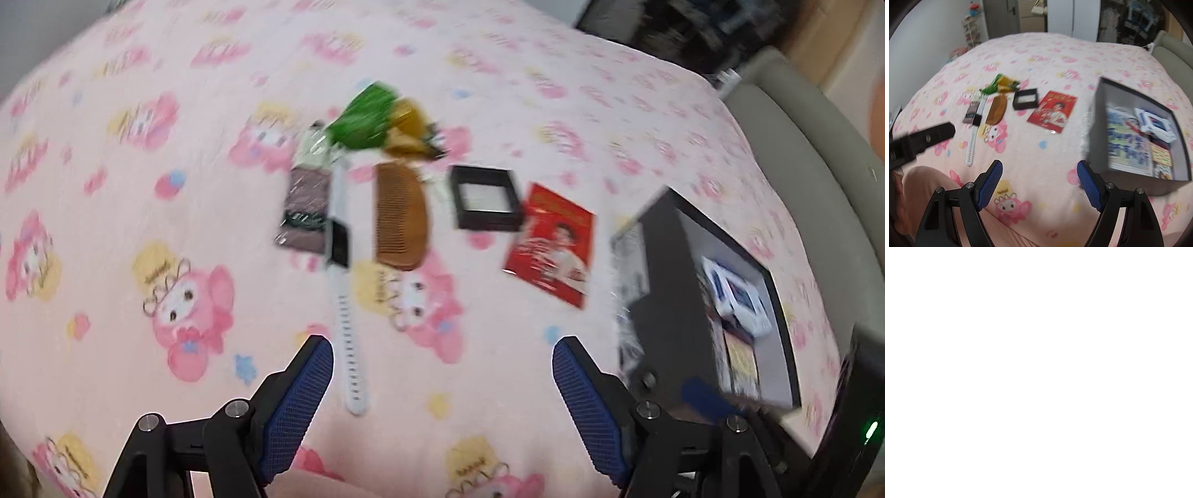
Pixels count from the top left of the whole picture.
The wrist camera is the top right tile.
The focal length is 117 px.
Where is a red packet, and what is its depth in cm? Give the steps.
Location: (1052, 112)
Edge pixels: (1039, 104), (1069, 116)
Size in the image = √((1069 - 1039)² + (116 - 104)²) = 32 px
True size ≈ 8.7 cm
Distance from the camera = focal length × true size / size in the image = 117 × 8.7 / 32 = 31.8 cm
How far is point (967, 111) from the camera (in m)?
0.31
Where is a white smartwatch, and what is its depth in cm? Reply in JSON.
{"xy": [974, 131], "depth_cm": 27.5}
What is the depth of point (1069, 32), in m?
1.30
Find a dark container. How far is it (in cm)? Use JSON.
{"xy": [1098, 133], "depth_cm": 18.8}
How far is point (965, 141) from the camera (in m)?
0.26
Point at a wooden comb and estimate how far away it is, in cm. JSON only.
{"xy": [997, 110], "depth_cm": 31.3}
